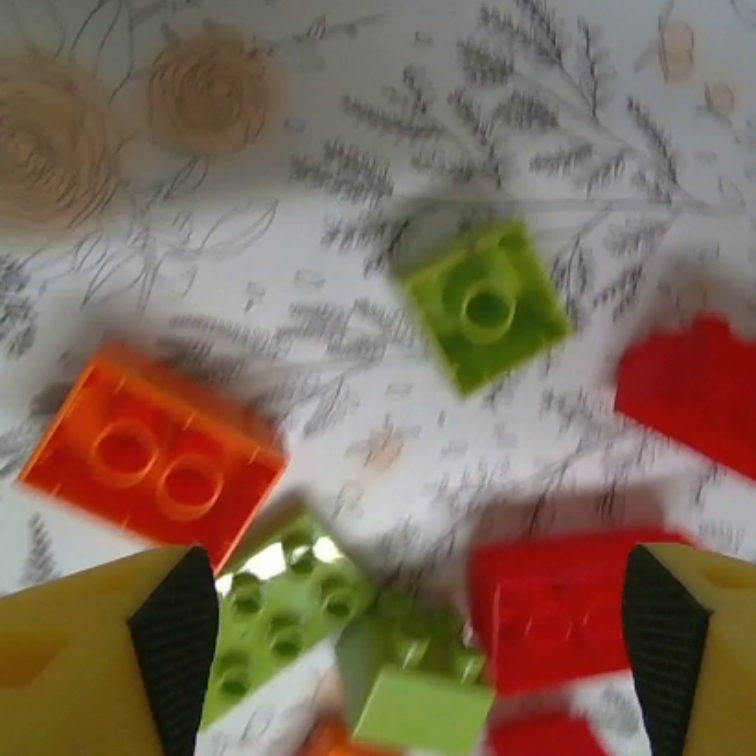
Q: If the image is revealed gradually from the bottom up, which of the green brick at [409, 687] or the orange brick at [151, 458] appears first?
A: the green brick
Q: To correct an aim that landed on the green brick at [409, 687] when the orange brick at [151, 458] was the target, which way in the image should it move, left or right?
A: left
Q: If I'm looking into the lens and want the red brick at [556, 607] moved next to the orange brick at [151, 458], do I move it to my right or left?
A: right
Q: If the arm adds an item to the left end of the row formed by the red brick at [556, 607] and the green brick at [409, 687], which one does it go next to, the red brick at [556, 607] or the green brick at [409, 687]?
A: the green brick
